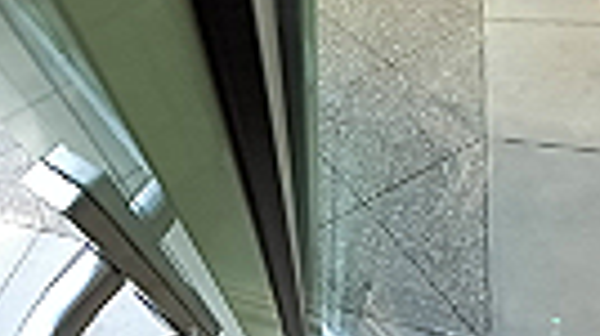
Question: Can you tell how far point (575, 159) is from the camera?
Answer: The camera is 1.180 m from point (575, 159).

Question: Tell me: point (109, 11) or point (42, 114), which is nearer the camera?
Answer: Point (109, 11) is closest.

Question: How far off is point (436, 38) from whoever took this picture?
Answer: I'd estimate 1.478 m.

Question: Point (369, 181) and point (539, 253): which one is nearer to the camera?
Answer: Point (539, 253) is closer to the camera.

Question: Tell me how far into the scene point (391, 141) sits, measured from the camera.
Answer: Depth: 1.278 m.

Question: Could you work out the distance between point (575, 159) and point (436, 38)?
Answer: Around 0.601 m.

